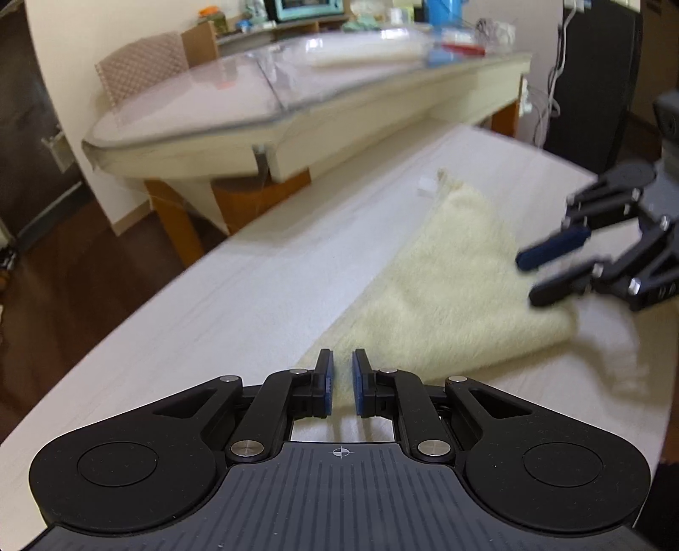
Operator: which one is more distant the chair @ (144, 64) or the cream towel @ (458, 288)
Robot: chair
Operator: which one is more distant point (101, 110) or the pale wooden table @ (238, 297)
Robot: point (101, 110)
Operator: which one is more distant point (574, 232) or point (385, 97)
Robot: point (385, 97)
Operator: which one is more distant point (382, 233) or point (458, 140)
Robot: point (458, 140)
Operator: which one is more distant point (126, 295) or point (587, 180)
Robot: point (126, 295)
